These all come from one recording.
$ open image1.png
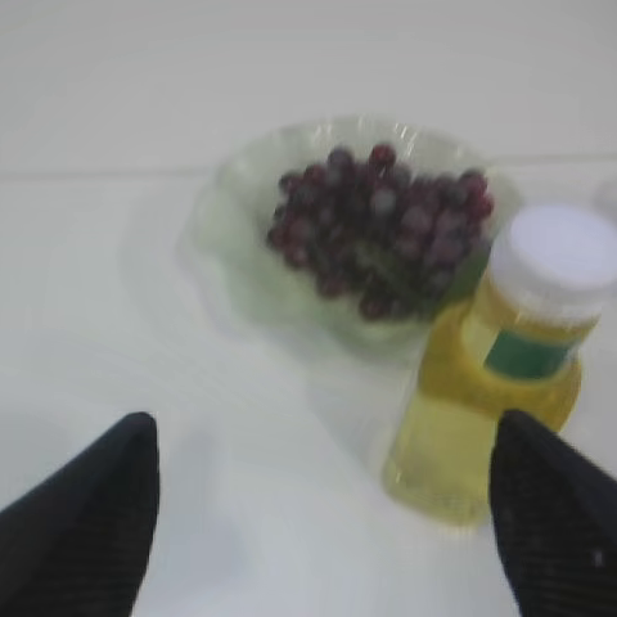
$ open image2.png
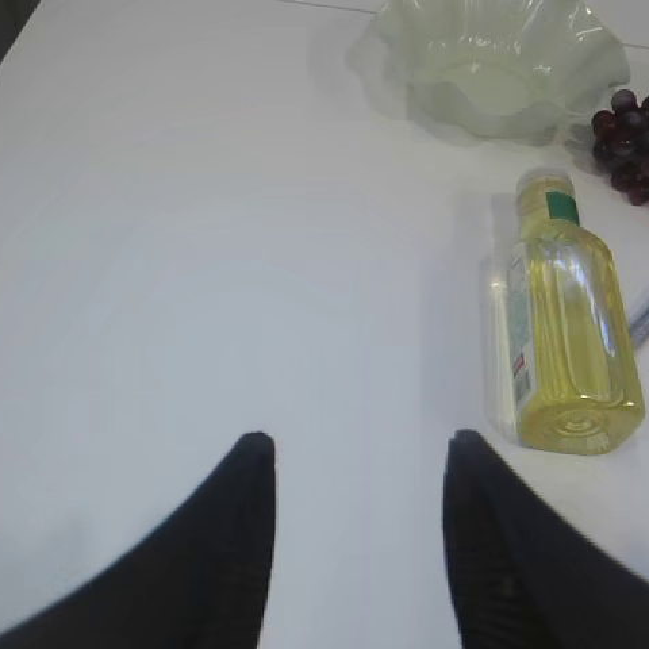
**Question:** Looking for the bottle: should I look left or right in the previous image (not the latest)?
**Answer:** Right.

